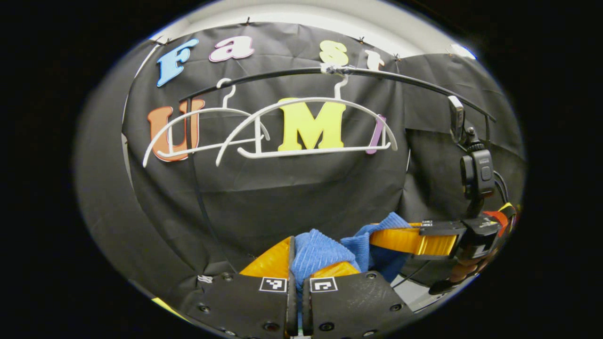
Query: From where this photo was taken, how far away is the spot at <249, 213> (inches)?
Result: 26.2
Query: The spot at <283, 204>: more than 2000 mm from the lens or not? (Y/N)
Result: N.
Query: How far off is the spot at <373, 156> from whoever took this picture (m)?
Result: 0.750
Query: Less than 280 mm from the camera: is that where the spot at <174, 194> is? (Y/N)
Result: N.
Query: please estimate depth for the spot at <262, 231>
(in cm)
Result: 72.9
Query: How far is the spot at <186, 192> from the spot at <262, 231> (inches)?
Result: 17.8
